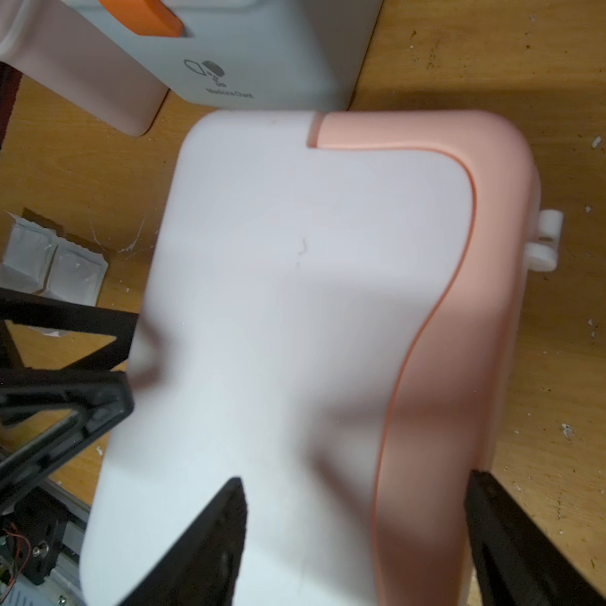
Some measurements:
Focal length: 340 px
Along the gripper's own axes, the orange latch is offset from the fingertips by thirteen centimetres left, fourteen centimetres up and twenty-one centimetres forward.
